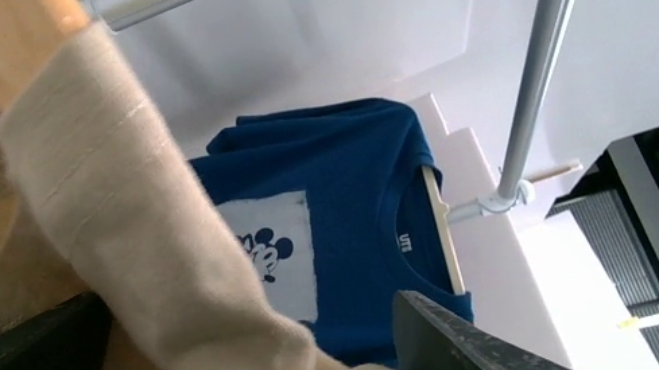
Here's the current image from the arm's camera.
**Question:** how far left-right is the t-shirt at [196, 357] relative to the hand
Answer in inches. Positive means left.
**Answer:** 0.3

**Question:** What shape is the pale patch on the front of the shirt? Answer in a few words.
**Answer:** Roughly square

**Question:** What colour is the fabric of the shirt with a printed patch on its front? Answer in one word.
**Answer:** Blue

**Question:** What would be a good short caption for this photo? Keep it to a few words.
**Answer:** Mickey Mouse shirt on a hanger

